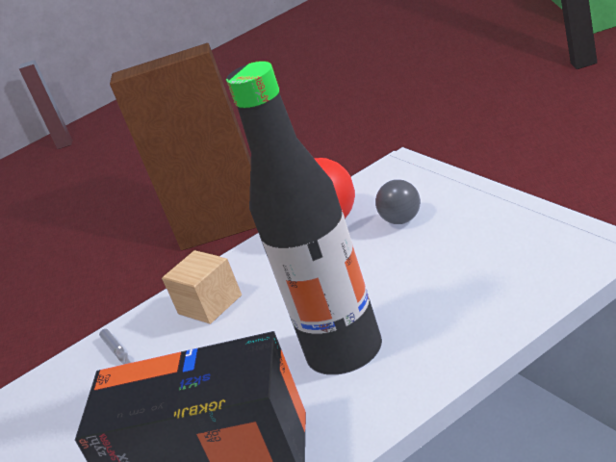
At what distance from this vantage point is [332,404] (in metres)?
0.66

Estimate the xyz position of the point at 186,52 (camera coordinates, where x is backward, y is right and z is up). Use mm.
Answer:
(-2603, -340, 498)

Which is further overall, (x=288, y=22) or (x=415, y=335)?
(x=288, y=22)

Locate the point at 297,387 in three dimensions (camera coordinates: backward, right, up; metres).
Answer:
(-0.684, -0.007, -0.115)

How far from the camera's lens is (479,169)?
276.3cm

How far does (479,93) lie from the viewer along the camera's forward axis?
3187mm

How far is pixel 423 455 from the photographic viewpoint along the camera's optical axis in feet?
2.95

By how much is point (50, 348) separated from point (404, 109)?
144.9 cm

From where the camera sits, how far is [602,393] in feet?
2.77

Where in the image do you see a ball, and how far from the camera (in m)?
(397,201), 0.804 m

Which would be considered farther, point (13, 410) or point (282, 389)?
point (13, 410)

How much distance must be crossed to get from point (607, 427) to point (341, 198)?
1.075 ft

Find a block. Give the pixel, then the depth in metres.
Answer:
[202,286], 0.769 metres

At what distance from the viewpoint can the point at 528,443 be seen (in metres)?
0.88

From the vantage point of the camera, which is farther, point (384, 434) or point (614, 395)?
point (614, 395)

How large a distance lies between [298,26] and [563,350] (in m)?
3.62

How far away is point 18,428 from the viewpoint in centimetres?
73.8

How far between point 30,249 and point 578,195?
180.6cm

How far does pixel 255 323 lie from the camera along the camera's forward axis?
0.77 meters
